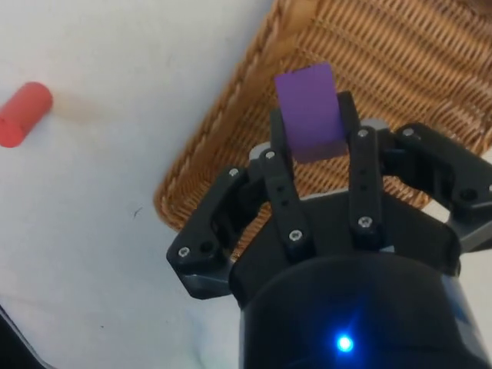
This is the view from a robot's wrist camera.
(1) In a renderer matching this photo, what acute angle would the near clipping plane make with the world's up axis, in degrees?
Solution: about 53°
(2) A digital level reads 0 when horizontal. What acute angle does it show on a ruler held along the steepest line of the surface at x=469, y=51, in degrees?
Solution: about 2°
